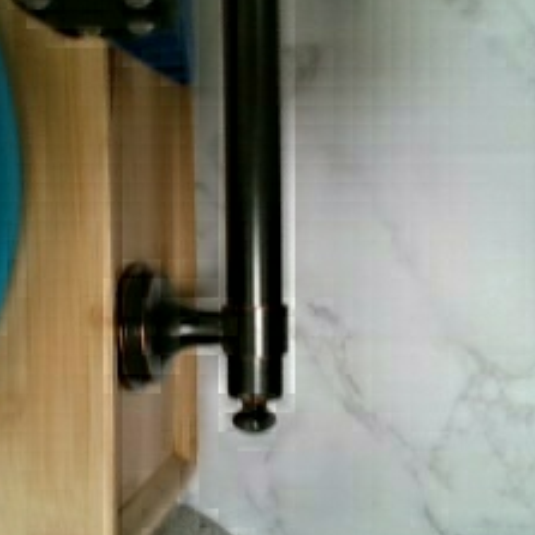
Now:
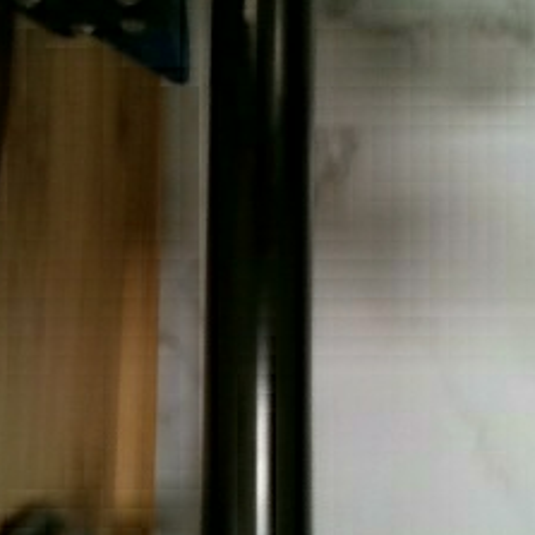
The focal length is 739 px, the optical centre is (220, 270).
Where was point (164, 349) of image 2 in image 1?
[198, 191]
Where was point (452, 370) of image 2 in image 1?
[377, 196]
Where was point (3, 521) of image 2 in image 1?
[127, 266]
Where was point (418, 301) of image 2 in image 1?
[358, 153]
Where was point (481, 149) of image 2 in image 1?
[399, 53]
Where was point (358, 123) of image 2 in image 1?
[321, 36]
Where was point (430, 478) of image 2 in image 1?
[363, 262]
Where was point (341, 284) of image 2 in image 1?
[310, 144]
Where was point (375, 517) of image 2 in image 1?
[330, 286]
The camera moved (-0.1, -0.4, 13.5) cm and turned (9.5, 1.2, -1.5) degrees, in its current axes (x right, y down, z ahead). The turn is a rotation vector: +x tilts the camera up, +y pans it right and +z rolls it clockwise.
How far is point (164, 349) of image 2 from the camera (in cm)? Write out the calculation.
In image 1: (198, 191)
Lens distortion: small
Without the rotation = (198, 191) rotated by (-9.5, -1.2, 1.5) degrees = (183, 313)
Shift in y = 313 - 349 = -36 px
Pixels from centre = 313 - 270 = 43 px
Depth = (focal length * move down - pixels from centre * move ahead) / shift = (739 * (-0.4) - 43 * 13.5) / (-36) = (-295.6 - 580.5) / (-36) = -876.1 / (-36) = 24.3 cm
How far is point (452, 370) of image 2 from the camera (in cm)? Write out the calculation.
In image 1: (377, 196)
Lens distortion: small
Without the rotation = (377, 196) rotated by (-9.5, -1.2, 1.5) degrees = (361, 323)
Shift in x = 361 - 452 = -91 px
Pixels from centre = 361 - 220 = 141 px
Depth = (focal length * move right - pixels from centre * move ahead) / shift = (739 * (-0.1) - 141 * 13.5) / (-91) = (-73.9 - 1903.5) / (-91) = -1977.4 / (-91) = 21.7 cm
